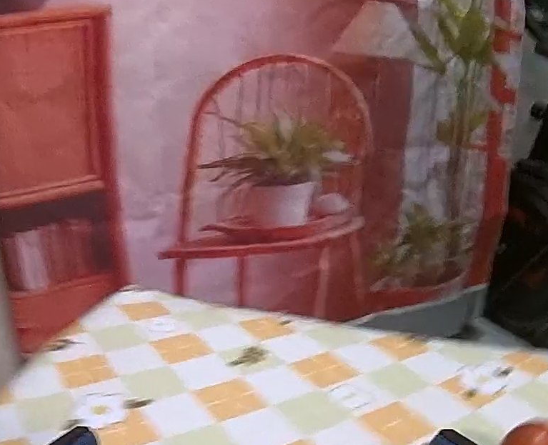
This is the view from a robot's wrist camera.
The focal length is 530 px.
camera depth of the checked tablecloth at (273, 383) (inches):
20.5
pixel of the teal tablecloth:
teal tablecloth not visible
